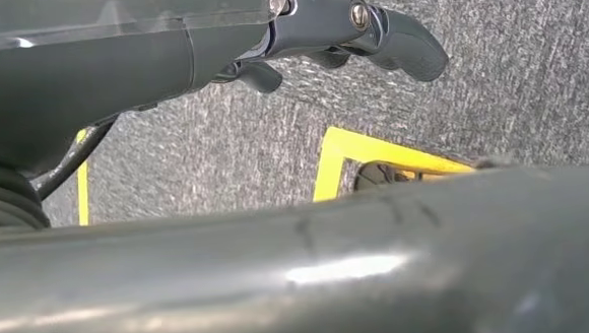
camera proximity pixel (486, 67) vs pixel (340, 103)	Pixel (486, 67)
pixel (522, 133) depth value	52.6 centimeters
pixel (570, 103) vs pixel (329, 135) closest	Pixel (570, 103)
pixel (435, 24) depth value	55.3 centimeters
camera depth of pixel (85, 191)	115.8 centimeters
